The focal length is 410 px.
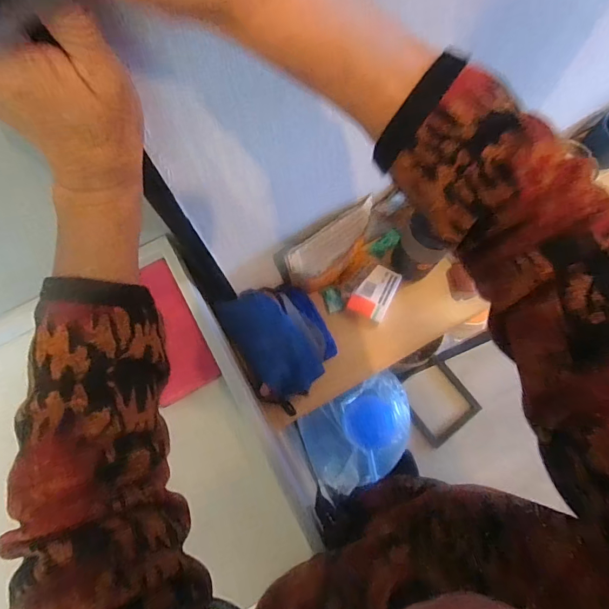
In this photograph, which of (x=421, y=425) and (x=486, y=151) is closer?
(x=486, y=151)

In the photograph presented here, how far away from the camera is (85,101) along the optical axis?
18.7 cm

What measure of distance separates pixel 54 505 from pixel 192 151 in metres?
0.235

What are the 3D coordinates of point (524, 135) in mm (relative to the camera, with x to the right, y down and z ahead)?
(107, -83, 192)

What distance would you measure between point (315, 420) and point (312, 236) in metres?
0.465

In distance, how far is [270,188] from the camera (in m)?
0.385

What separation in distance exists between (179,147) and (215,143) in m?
0.027

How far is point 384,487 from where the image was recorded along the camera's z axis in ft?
1.584

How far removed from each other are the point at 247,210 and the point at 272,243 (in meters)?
0.094

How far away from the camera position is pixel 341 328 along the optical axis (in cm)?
63.6

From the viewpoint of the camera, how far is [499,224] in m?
0.212

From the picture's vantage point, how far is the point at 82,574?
21.4 centimetres

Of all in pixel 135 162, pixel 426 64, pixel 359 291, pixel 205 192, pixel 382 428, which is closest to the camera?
pixel 426 64

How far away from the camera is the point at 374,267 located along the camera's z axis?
0.613m

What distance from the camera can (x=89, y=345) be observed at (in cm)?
23.6

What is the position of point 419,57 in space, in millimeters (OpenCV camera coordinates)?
(54, -116, 185)

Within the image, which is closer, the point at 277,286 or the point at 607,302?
the point at 607,302

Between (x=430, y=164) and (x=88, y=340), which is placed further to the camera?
(x=88, y=340)

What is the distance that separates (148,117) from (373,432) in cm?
69.7

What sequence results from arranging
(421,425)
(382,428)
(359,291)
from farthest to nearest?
(421,425) > (382,428) > (359,291)

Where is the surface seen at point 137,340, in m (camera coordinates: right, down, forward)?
(-0.100, 0.021, 0.248)

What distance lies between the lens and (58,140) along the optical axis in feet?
0.656

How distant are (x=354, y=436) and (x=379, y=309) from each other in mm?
303
